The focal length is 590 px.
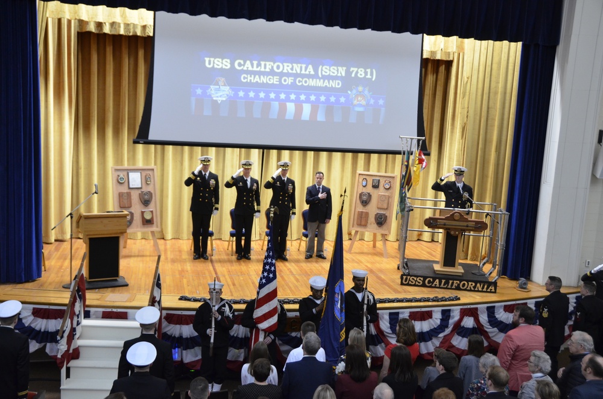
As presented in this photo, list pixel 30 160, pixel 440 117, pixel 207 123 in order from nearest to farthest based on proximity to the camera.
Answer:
pixel 30 160 → pixel 207 123 → pixel 440 117

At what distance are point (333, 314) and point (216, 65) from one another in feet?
15.1

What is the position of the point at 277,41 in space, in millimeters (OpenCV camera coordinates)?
(-378, -2450, 9125)

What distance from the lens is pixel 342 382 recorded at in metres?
4.47

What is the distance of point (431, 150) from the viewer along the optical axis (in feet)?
39.6

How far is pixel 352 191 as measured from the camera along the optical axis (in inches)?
472

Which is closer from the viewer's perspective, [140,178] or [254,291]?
[254,291]

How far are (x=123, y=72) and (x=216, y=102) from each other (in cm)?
236

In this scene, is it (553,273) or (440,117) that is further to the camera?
(440,117)

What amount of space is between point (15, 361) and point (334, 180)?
25.5ft

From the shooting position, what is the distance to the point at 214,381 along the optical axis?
21.3ft

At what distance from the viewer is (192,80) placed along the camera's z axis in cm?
904

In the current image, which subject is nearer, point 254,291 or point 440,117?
point 254,291

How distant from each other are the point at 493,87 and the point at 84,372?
7704 mm

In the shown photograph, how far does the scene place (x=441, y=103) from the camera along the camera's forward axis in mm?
11891

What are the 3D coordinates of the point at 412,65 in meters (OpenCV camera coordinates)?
(1.82, -2.20, 9.65)

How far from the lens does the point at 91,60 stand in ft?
33.8

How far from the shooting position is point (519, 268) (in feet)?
30.6

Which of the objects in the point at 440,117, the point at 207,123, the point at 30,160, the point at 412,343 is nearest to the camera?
the point at 412,343

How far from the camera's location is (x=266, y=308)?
629cm

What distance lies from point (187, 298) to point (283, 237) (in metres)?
2.82

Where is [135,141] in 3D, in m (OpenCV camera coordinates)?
(-2.46, -0.87, 8.77)

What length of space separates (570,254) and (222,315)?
18.7 ft
